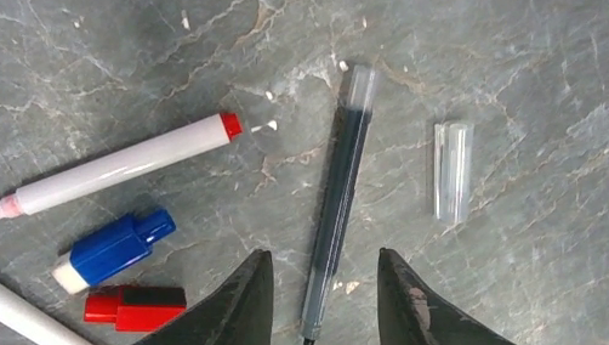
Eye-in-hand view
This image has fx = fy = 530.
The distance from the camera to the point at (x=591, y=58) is eight inches.
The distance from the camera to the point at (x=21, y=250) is seven inches.
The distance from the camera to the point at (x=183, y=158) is seven inches.
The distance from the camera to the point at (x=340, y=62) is seven inches.
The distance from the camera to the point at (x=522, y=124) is eight inches.
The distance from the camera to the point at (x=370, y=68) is seven inches.
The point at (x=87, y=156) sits seven inches from the camera.
